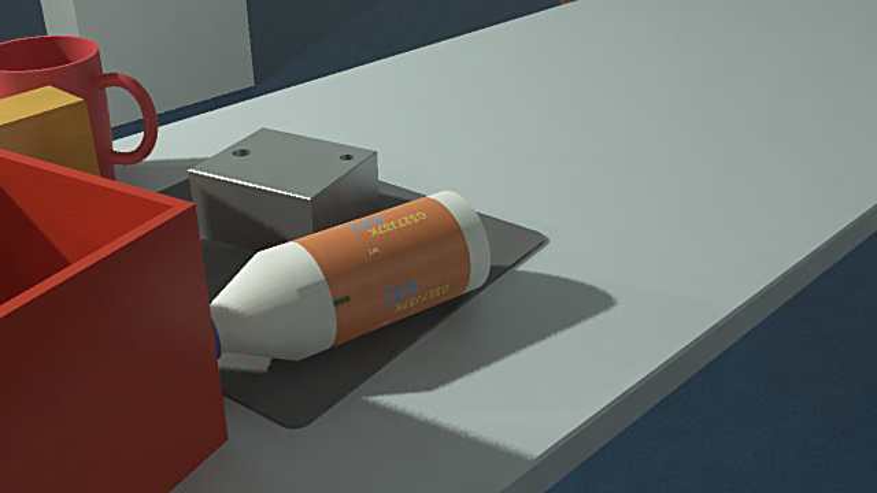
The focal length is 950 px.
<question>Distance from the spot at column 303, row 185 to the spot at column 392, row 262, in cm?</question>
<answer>11.6 cm</answer>
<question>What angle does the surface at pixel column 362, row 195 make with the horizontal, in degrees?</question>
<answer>90°</answer>
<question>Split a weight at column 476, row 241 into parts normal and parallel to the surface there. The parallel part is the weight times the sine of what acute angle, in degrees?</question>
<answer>63°</answer>
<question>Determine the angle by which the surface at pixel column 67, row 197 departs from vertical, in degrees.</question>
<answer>0°</answer>
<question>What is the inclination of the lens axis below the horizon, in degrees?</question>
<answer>29°</answer>
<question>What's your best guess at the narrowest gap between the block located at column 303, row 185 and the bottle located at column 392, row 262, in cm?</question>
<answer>4.0 cm</answer>
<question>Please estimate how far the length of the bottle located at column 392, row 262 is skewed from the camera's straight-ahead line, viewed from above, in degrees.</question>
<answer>53°</answer>
